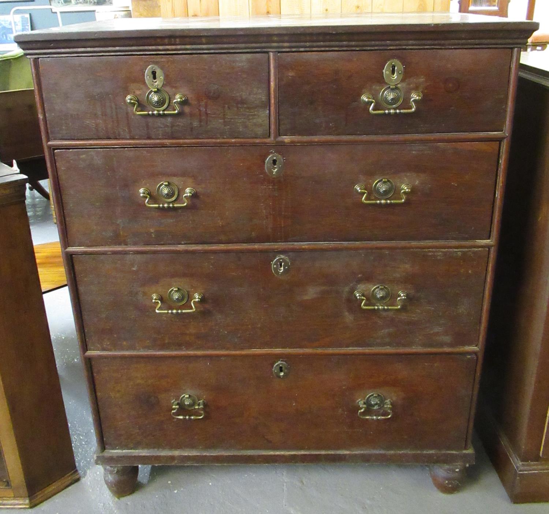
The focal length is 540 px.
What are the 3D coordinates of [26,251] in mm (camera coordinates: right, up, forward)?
(-588, 13, 1287)

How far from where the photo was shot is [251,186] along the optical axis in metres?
1.12

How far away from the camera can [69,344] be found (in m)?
2.13

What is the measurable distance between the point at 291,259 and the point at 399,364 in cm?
37

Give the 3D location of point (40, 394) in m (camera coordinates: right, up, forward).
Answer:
(-0.59, -0.35, 1.37)

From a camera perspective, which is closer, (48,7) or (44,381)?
(44,381)

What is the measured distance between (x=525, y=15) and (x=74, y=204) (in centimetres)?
552

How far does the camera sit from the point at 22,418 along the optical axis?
133 cm

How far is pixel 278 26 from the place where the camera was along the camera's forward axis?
1004mm

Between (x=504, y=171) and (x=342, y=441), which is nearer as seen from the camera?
(x=504, y=171)

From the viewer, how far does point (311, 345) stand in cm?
127

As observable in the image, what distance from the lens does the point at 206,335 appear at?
1254 mm

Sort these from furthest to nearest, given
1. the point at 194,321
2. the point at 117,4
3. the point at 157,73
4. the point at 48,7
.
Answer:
1. the point at 48,7
2. the point at 117,4
3. the point at 194,321
4. the point at 157,73

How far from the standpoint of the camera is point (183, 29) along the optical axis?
1008mm

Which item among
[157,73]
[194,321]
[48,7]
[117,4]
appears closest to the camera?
[157,73]

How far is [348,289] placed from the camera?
121cm

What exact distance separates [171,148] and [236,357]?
0.51m

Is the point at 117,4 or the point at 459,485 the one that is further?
the point at 117,4

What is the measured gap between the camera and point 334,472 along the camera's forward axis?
1508 millimetres

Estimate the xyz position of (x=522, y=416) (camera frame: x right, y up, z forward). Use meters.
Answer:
(0.62, -0.40, 1.36)

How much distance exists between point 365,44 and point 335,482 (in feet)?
3.64

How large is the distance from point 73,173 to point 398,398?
0.91 m

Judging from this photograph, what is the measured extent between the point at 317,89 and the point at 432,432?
0.87 meters
